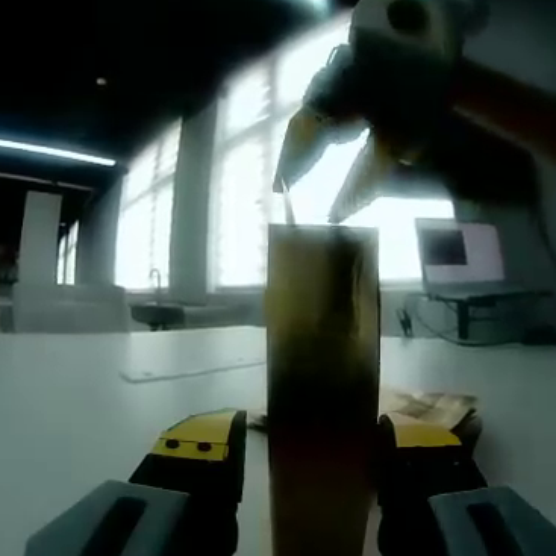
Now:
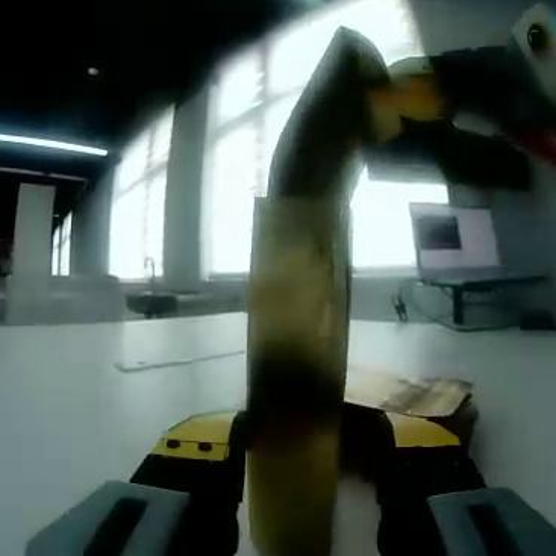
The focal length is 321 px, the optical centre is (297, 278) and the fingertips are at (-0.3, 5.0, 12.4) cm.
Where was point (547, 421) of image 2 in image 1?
[550, 435]
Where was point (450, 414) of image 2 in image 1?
[453, 426]
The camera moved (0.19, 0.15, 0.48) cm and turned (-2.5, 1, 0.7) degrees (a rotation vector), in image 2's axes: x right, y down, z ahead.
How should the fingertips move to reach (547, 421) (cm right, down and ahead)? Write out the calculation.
Match in image 1: (550, 435)
Lens distortion: too large to triangulate
Depth: about 20.4 cm
Right of the camera: about 23.0 cm
Down from the camera: about 13.2 cm
From the fingertips = (right, down, depth) - fingertips = (23.0, 13.2, 20.4) - (-0.3, 5.0, 12.4) = (23.3, 8.2, 8.0) cm
Would closing now pinch that exact spot? no
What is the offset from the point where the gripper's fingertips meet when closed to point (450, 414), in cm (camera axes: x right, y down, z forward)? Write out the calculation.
Match in image 1: (453, 426)
Lens distortion: too large to triangulate
Depth: about 20.3 cm
Right of the camera: about 11.4 cm
Down from the camera: about 10.1 cm
From the fingertips = (right, down, depth) - fingertips = (11.4, 10.1, 20.3) - (-0.3, 5.0, 12.4) = (11.7, 5.1, 7.9) cm
Would closing now pinch that exact spot? no
